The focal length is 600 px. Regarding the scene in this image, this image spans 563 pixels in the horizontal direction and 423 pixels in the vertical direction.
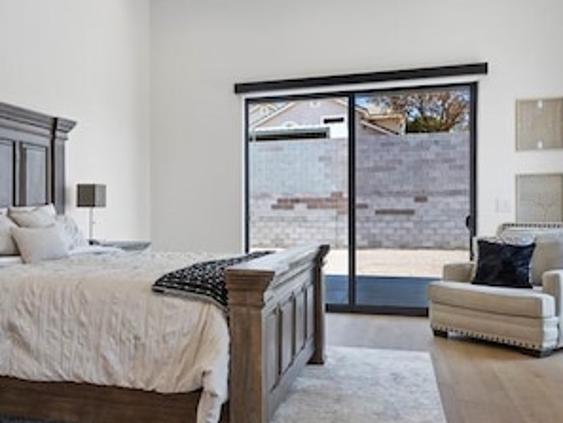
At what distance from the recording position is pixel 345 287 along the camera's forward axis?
6.66 meters

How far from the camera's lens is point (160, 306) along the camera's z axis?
2.49 m

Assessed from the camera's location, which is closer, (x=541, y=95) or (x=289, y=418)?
(x=289, y=418)

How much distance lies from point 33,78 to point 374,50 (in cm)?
349

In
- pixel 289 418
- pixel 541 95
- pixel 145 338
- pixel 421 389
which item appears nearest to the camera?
pixel 145 338

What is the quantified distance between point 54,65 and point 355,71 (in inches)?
122

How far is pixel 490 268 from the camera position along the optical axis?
17.6 feet

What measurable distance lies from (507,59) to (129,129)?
3.90m

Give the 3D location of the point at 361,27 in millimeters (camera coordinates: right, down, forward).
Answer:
(795, -1926, 6465)

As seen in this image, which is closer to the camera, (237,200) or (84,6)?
(84,6)

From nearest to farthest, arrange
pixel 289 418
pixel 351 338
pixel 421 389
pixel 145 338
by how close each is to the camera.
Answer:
pixel 145 338
pixel 289 418
pixel 421 389
pixel 351 338

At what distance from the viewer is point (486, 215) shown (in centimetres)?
624

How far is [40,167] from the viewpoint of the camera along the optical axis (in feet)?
15.6

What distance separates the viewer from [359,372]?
4050 mm

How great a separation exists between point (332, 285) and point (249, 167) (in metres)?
1.63

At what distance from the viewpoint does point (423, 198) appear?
21.3 feet

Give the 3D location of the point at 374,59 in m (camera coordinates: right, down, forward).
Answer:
(0.93, -1.58, 6.43)

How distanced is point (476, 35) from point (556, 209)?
1.86 metres

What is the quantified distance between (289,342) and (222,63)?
4392 mm

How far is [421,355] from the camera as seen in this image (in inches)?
182

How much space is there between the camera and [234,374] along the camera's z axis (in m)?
2.38

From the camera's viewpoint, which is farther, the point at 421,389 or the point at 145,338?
the point at 421,389

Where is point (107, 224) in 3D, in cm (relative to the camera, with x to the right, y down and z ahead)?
(-181, 14, 595)
